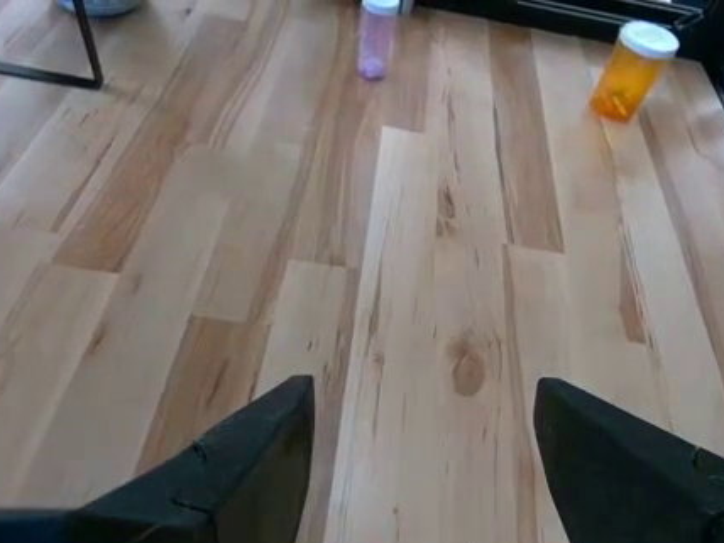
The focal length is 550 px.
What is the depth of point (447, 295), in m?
0.335
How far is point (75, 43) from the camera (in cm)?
42.3
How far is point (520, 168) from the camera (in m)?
0.416
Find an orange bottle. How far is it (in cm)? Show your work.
Location: (647, 44)
Edge pixels: (611, 57), (652, 84)
Apparent size = sqrt((652 - 611)^2 + (84 - 57)^2) = 49 px
Physical size: about 4.0 cm
Depth = focal length * physical size / apparent size = 550 * 4.0 / 49 = 44.9 cm
